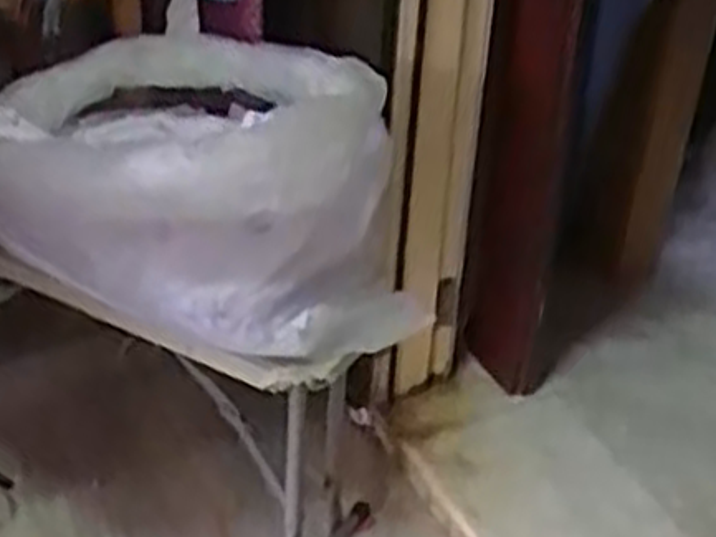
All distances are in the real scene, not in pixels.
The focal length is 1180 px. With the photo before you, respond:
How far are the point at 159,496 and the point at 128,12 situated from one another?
0.800 meters

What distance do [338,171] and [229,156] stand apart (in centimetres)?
14.7

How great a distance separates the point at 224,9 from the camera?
5.286 ft

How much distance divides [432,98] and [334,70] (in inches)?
9.96

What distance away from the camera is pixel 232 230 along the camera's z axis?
1329 mm

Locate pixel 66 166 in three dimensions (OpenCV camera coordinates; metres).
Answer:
(-0.339, -0.119, 1.379)

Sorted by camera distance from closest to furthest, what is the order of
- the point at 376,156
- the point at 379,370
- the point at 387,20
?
the point at 376,156, the point at 387,20, the point at 379,370

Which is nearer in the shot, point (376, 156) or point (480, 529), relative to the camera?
point (376, 156)

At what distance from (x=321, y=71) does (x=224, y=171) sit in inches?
6.66

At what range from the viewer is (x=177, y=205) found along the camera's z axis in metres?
1.306

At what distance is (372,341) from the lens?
1391 millimetres

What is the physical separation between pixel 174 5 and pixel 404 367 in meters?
0.599

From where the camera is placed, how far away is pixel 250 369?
56.12 inches

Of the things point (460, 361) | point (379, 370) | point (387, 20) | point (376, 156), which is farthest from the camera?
point (460, 361)

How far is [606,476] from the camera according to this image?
1656 millimetres

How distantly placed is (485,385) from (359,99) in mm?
710

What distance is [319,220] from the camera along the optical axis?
146.7cm

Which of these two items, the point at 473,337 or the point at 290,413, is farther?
the point at 473,337

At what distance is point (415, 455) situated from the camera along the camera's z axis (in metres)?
1.769

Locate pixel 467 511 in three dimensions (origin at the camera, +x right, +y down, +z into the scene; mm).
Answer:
(156, 348, 1694)

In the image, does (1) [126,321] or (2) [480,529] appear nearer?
(1) [126,321]

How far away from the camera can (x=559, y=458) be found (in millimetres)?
1717

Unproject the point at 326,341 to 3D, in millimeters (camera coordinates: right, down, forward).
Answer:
(-37, 87, 1407)
